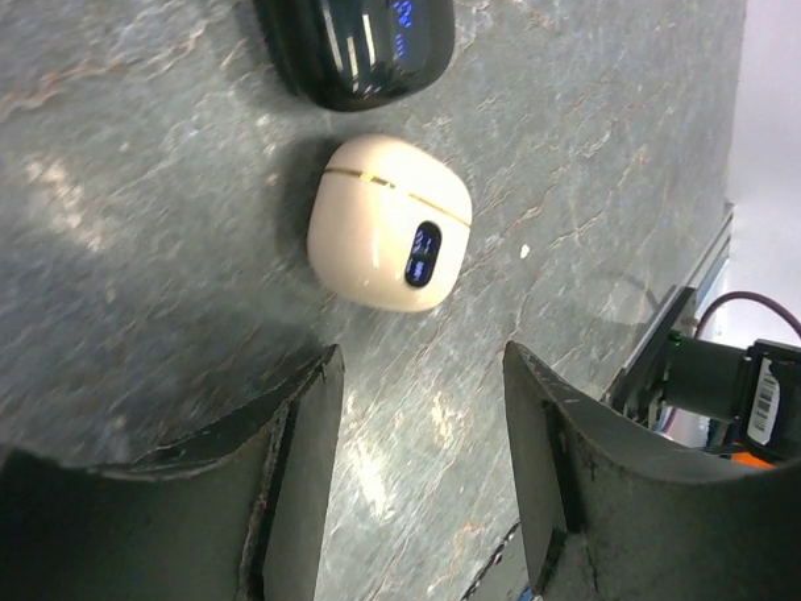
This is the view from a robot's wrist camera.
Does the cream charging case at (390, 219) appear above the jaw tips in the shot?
Yes.
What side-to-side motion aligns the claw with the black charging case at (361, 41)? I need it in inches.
That's 0.5 in to the left.
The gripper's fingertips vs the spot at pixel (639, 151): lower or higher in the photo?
The gripper's fingertips are lower in the photo.
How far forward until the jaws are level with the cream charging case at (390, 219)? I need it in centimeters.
1.5 cm forward.
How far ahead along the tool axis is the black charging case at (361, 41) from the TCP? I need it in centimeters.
Close to 3.4 cm.
